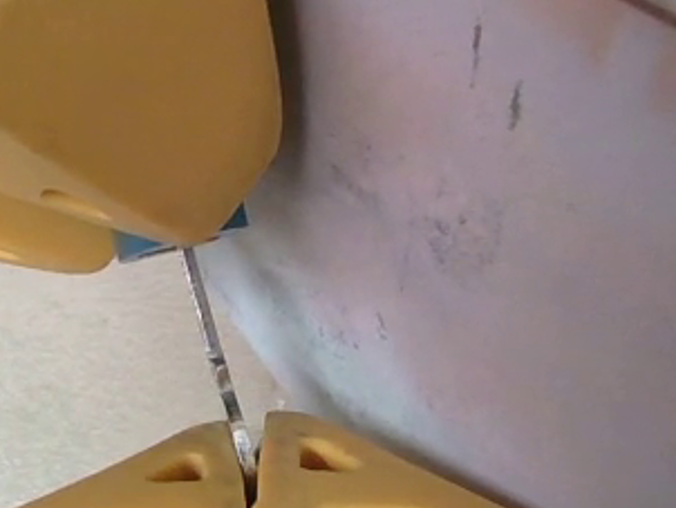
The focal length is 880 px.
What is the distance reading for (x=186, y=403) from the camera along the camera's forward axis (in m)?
0.191

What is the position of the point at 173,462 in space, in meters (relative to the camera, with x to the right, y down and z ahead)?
(-0.015, 0.019, 0.084)

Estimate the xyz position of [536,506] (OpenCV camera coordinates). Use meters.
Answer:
(0.017, 0.022, 0.082)

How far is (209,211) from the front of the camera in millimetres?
82

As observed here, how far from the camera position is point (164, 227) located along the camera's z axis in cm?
7.8

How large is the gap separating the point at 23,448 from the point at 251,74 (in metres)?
0.137

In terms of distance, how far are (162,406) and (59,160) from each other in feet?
0.440

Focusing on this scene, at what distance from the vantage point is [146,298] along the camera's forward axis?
0.666ft

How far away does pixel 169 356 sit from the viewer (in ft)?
0.644

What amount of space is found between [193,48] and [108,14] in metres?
0.010

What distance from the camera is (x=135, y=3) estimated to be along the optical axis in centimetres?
6.3

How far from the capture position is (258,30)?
7.6 centimetres

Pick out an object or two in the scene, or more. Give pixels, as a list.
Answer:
- pink tin (614, 289)
- tiny blue padlock (142, 247)
- thin silvery key (211, 345)

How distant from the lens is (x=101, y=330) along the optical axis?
0.199 metres
